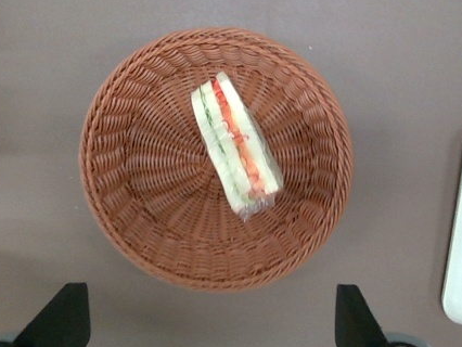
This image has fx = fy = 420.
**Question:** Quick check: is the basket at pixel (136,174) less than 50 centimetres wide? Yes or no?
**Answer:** Yes

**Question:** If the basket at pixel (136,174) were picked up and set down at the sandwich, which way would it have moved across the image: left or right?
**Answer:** Right

